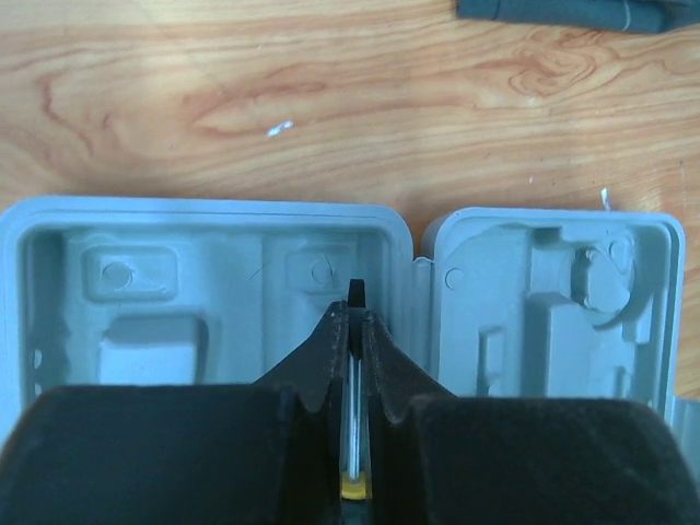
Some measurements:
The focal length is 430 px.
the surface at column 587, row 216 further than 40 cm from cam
No
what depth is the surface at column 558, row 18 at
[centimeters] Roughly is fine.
17 cm
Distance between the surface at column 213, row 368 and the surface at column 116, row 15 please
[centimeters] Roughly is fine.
12 cm
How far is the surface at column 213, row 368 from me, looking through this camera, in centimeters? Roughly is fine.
14 cm
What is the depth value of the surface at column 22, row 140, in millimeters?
129 mm
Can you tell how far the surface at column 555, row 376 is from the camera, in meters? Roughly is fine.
0.18 m
